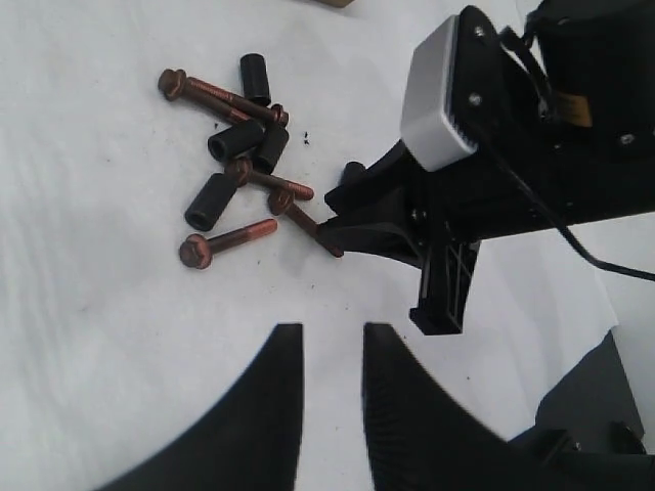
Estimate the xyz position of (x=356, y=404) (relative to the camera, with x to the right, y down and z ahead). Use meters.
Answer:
(0.019, 0.124, 0.346)

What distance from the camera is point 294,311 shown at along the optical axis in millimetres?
331

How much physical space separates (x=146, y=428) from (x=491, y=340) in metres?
0.352

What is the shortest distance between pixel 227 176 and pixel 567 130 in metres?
0.187

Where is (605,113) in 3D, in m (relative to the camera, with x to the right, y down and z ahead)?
(0.103, -0.041, 0.190)

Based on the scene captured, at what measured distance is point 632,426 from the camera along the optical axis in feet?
2.278

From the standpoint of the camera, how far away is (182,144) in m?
0.306

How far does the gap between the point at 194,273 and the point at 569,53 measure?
21.2 centimetres

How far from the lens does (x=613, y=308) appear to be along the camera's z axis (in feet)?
2.499

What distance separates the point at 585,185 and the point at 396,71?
1.100ft

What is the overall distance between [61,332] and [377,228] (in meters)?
0.155

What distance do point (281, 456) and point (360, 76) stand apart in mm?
424

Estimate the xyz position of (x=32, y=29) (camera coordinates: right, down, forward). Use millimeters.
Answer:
(-151, -99, 260)

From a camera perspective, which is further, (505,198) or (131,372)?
(131,372)

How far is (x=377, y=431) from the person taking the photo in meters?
0.098

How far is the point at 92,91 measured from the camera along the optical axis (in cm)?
27.5

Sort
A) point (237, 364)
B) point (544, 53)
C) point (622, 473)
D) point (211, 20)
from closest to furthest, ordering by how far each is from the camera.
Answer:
point (544, 53) → point (237, 364) → point (211, 20) → point (622, 473)

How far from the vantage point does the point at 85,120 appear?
0.267m

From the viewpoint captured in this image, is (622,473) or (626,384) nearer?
(622,473)

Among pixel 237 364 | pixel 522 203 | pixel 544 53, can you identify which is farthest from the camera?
pixel 237 364

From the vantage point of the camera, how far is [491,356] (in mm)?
487

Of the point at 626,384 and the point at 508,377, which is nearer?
the point at 508,377

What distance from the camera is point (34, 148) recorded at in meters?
0.245
